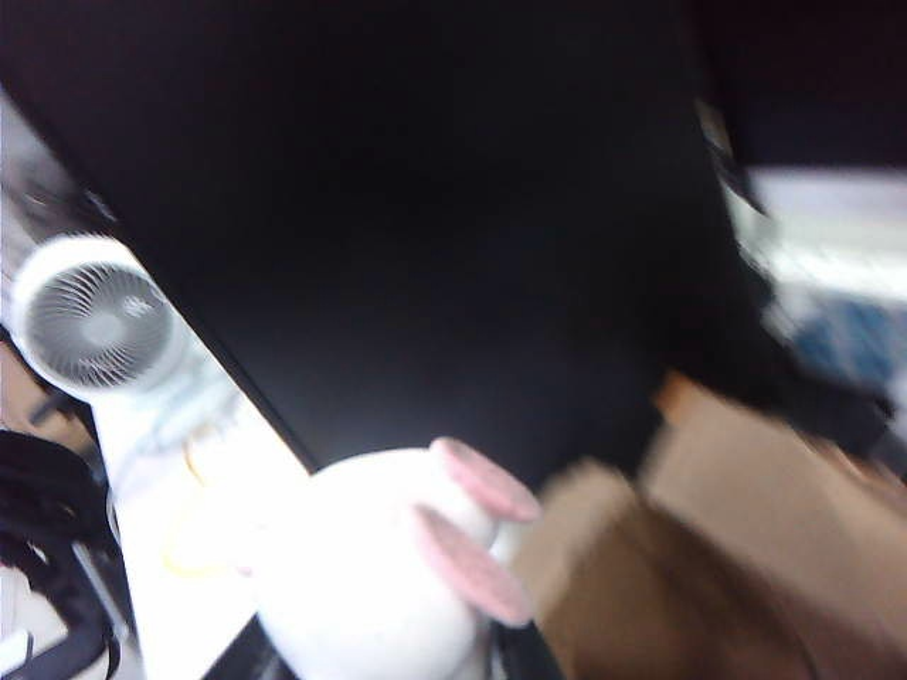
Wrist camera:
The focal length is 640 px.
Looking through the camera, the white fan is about 103.4 cm away.
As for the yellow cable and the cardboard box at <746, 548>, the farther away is the yellow cable.
